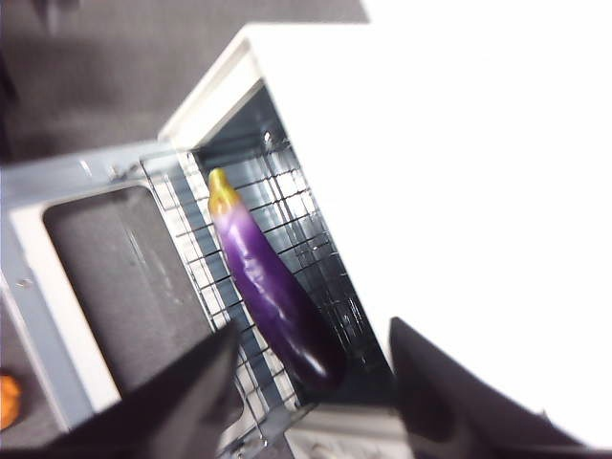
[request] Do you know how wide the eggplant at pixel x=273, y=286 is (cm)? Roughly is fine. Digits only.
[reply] 4
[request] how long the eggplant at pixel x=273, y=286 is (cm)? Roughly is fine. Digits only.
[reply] 18
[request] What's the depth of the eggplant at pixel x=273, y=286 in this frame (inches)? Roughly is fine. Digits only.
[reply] 13
